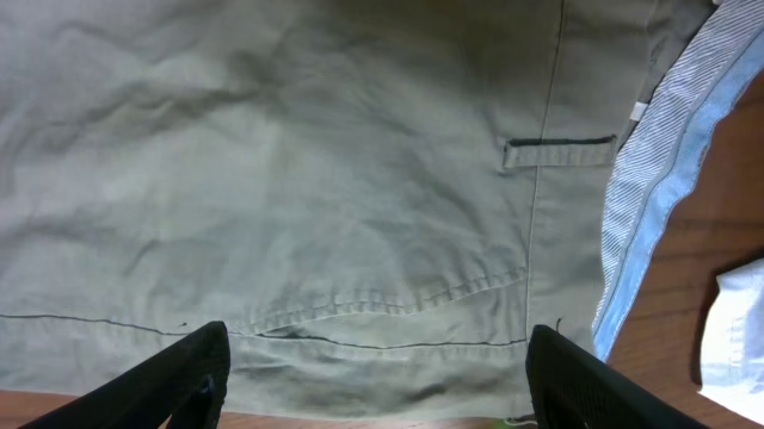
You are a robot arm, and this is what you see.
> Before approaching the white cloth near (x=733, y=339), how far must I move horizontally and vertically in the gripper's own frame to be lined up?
The in-plane displacement from the gripper axis to the white cloth near (x=733, y=339) amounts to 19.5 cm to the right and 8.0 cm down.
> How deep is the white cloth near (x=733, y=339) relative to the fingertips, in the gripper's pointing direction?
Looks like 9.3 cm.
